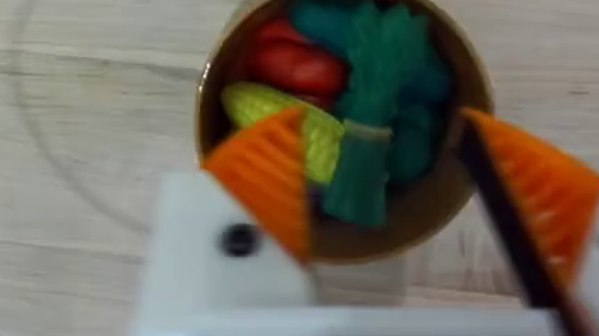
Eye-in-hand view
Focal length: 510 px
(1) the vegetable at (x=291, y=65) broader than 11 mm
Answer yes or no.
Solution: Yes.
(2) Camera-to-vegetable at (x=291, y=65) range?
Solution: 275 mm.
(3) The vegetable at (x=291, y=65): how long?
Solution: 54 mm.
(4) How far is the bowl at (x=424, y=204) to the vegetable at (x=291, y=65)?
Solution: 103 mm.
